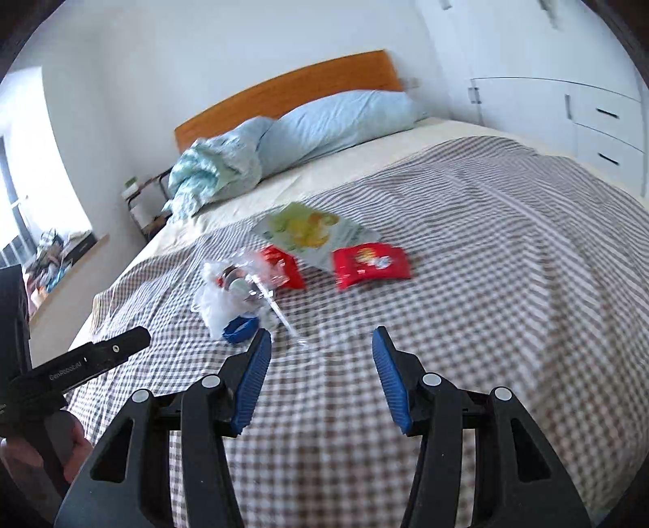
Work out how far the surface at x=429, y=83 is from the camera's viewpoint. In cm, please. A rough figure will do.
About 144 centimeters from the camera.
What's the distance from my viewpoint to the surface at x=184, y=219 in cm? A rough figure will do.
About 104 centimeters from the camera.
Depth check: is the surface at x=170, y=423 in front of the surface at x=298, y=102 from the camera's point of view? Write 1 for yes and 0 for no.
1
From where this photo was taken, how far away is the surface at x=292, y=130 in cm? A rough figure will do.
Around 106 centimeters.
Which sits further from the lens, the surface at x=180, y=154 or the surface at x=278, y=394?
My answer is the surface at x=180, y=154.
